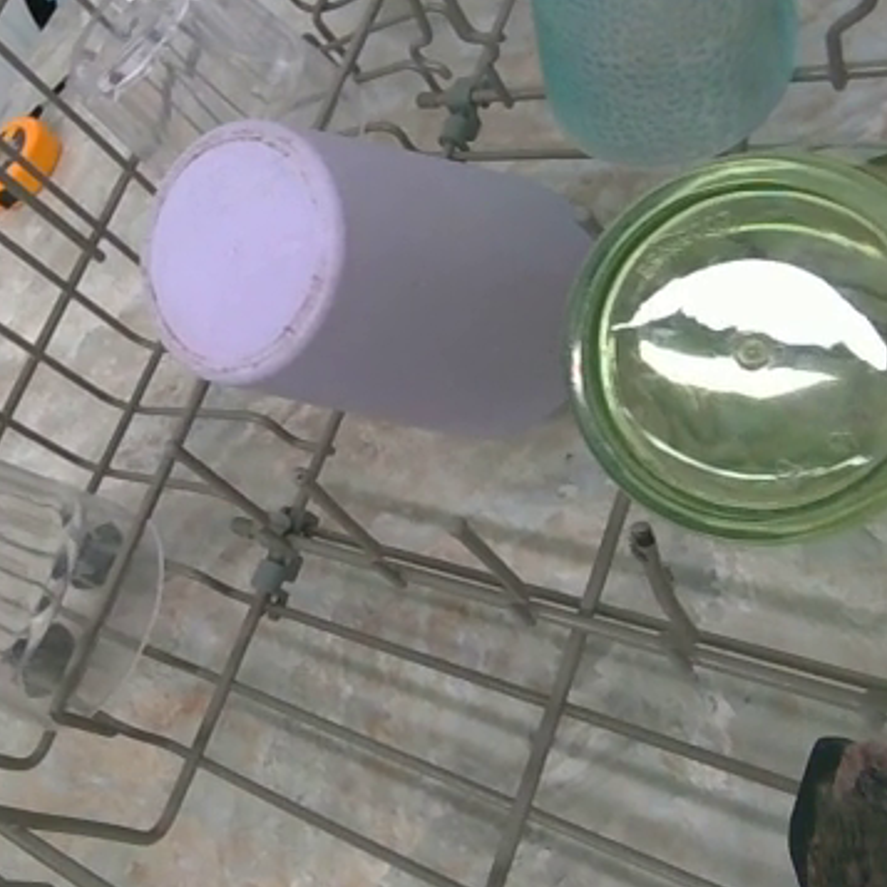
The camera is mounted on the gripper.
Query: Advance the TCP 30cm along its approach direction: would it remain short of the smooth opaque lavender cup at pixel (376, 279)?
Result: Nope.
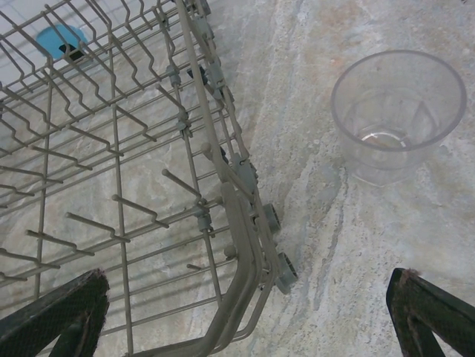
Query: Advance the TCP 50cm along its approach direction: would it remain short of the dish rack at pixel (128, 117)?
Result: Nope.
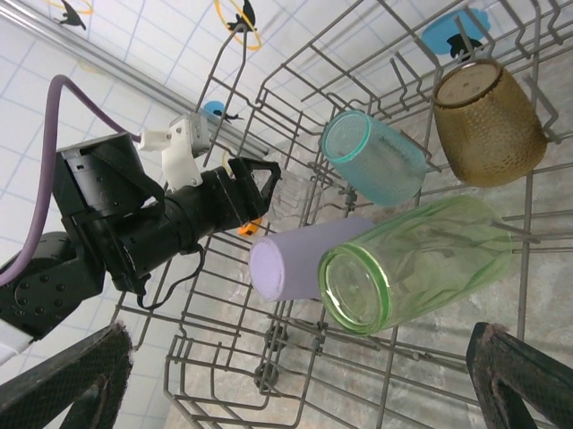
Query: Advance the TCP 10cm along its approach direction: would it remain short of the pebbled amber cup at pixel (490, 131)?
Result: Yep.
